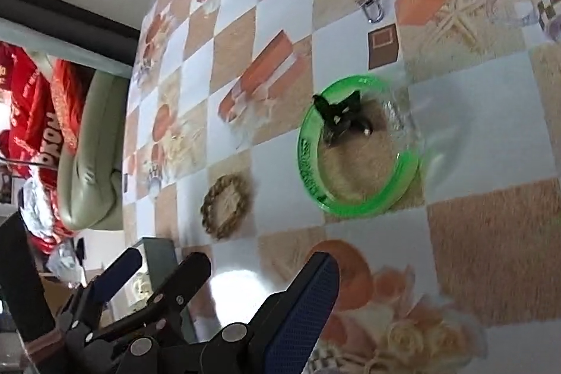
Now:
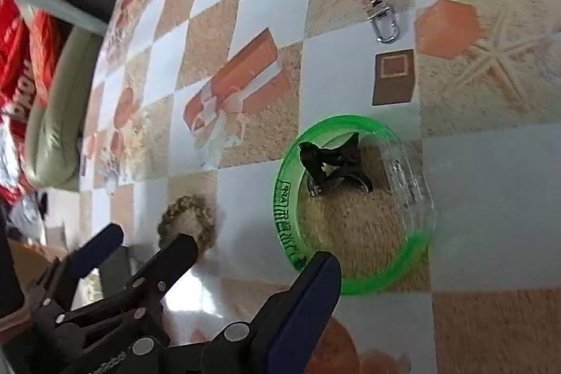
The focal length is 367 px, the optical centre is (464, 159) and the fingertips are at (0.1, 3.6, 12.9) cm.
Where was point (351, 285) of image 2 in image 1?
[363, 211]
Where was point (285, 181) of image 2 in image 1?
[306, 138]
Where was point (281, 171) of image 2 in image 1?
[302, 131]
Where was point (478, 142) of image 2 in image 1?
[449, 80]
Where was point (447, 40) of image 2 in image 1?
[420, 11]
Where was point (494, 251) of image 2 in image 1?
[470, 162]
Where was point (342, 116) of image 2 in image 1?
[346, 78]
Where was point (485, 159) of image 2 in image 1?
[456, 92]
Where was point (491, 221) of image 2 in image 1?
[465, 138]
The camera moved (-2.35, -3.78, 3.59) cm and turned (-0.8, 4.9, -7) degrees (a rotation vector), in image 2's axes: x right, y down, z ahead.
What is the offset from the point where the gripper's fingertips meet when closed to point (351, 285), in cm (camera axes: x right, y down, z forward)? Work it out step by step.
In image 1: (363, 211)
Lens distortion: too large to triangulate
Depth by eye ≈ 13.9 cm
Right of the camera ≈ -4.6 cm
Down from the camera ≈ 5.2 cm
From the fingertips = (right, down, depth) - fingertips = (-4.6, 5.2, 13.9) - (0.1, 3.6, 12.9) = (-4.7, 1.6, 1.0) cm
Would the fingertips close on that exact spot? maybe
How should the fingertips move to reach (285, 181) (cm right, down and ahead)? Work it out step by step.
In image 1: (306, 138)
Lens distortion: too large to triangulate
Depth by eye ≈ 15.5 cm
Right of the camera ≈ -8.3 cm
Down from the camera ≈ 1.0 cm
From the fingertips = (right, down, depth) - fingertips = (-8.3, 1.0, 15.5) - (0.1, 3.6, 12.9) = (-8.4, -2.6, 2.6) cm
Would the fingertips close on that exact spot? no
